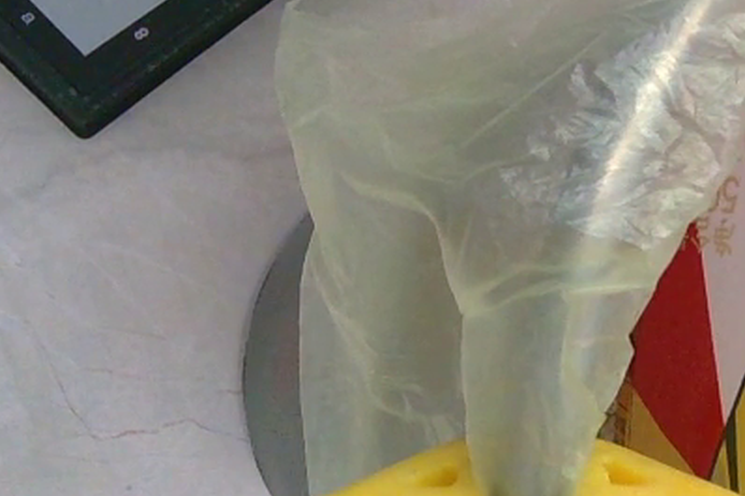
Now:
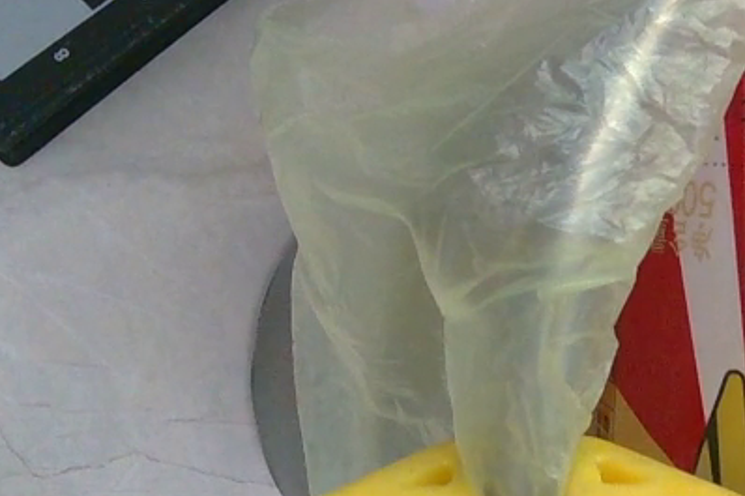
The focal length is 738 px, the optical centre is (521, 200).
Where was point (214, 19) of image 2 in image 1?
[276, 5]
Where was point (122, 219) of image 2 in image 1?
[183, 195]
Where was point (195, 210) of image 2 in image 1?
[252, 189]
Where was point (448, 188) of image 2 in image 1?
moved
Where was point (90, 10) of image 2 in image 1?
out of view
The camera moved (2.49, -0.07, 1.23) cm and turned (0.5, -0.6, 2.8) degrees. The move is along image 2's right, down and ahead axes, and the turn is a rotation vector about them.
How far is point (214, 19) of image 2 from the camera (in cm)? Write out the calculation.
In image 1: (276, 5)
Lens distortion: small
Without the rotation = (276, 5) rotated by (-0.5, 0.6, -2.8) degrees = (276, 24)
Shift in x = 276 − 214 = 62 px
Pixels from centre = 276 − 521 = -245 px
Depth = (focal length × move right − pixels from centre × move ahead) ÷ shift = (738 × 2.49 − (-245) × 1.23) ÷ 62 = (1837.62 − (-301.35)) ÷ 62 = 2138.97 ÷ 62 = 34.5 cm
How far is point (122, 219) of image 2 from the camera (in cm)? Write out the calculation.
In image 1: (183, 195)
Lens distortion: small
Without the rotation = (183, 195) rotated by (-0.5, 0.6, -2.8) degrees = (193, 218)
Shift in x = 193 − 122 = 71 px
Pixels from centre = 193 − 521 = -328 px
Depth = (focal length × move right − pixels from centre × move ahead) ÷ shift = (738 × 2.49 − (-328) × 1.23) ÷ 71 = (1837.62 − (-403.44)) ÷ 71 = 2241.06 ÷ 71 = 31.6 cm
